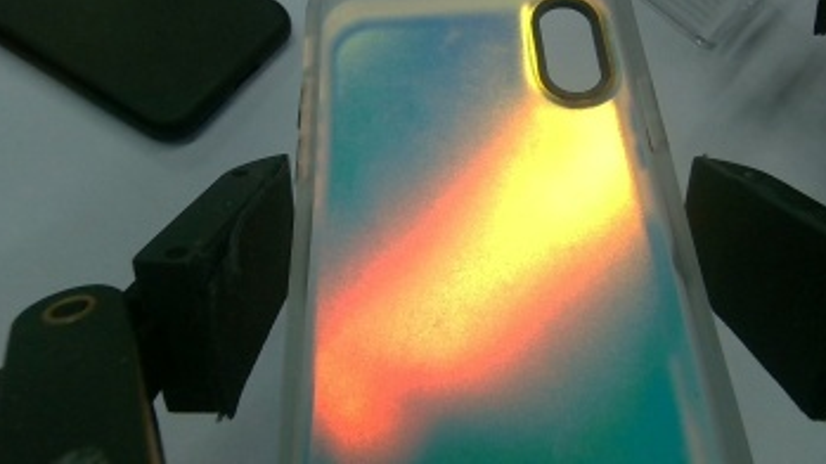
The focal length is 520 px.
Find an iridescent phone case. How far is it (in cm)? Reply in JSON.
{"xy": [491, 240], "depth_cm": 8.4}
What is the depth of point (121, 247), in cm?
16.4
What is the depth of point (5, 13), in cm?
18.0
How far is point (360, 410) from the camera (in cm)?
7.5
